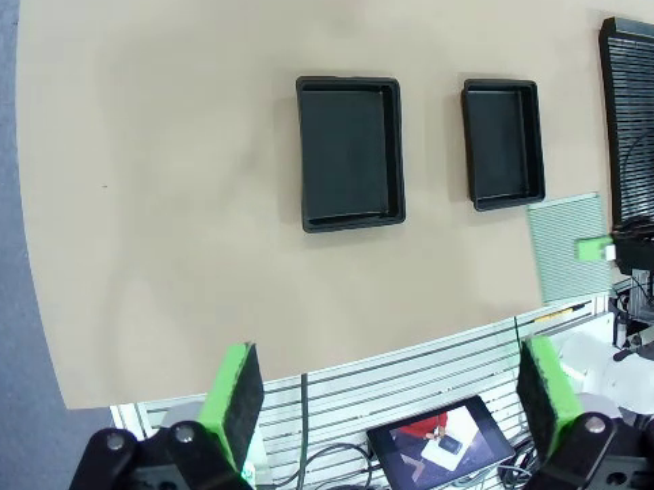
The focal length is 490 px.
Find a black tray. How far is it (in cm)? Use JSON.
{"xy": [349, 116], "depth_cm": 63.0}
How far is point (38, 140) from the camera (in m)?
0.467
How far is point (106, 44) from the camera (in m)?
0.494
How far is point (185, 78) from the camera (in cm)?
53.9
